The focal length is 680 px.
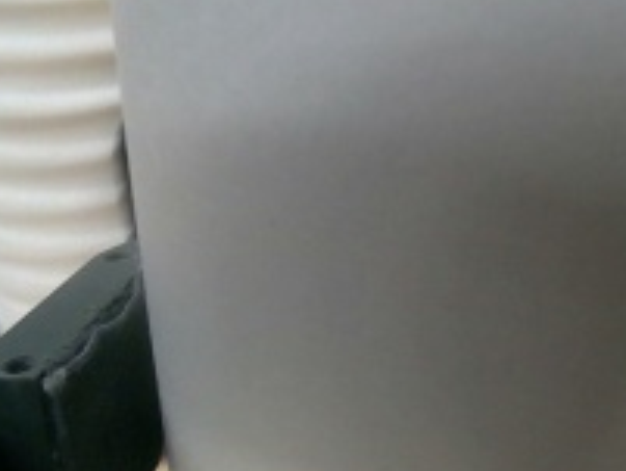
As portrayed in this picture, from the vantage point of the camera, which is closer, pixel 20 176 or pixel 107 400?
pixel 107 400

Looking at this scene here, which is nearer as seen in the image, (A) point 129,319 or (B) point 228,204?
(B) point 228,204

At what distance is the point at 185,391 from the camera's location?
2.57 inches

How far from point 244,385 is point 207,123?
0.071ft

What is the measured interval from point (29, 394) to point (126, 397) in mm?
12

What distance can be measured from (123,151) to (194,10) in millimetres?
149

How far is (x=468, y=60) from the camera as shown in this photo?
0.127 ft

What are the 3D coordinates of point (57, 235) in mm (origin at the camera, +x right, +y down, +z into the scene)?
(-69, 0, 198)

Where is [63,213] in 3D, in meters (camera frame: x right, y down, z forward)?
(-0.066, -0.006, 0.194)

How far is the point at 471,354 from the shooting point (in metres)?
0.047

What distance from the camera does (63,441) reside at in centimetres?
6.7

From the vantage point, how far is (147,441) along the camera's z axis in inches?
3.16

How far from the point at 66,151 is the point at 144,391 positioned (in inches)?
4.74

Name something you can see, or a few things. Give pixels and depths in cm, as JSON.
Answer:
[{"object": "white paper cup", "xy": [531, 216], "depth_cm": 4.2}]

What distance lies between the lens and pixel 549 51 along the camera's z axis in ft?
0.123

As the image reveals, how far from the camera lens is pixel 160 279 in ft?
0.207

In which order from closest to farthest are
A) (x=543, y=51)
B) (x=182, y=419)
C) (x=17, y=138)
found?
(x=543, y=51) → (x=182, y=419) → (x=17, y=138)

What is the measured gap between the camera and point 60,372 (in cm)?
6.7
